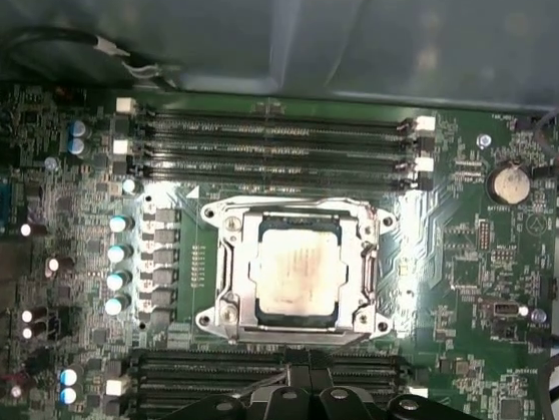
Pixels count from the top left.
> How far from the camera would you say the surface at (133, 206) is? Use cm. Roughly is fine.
21
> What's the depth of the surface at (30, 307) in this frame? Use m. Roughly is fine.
0.20
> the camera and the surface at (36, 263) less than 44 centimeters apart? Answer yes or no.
Yes.
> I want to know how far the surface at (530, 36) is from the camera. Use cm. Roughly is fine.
14
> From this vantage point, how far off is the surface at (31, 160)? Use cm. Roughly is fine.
21
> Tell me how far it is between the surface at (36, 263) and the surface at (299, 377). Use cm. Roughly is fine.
15
